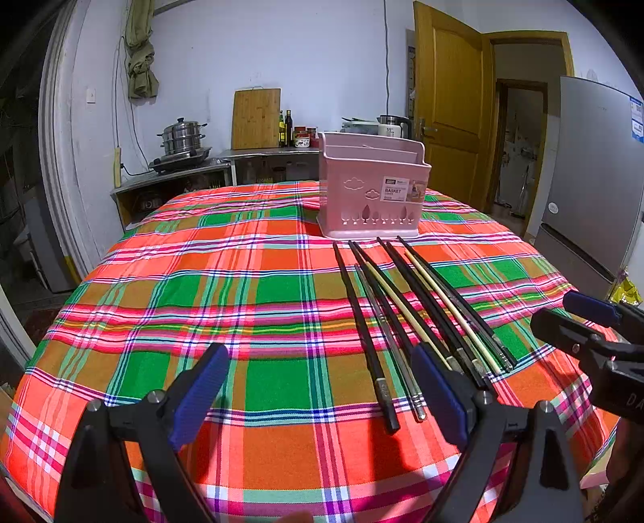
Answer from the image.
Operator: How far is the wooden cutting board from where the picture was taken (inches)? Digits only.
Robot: 53.1
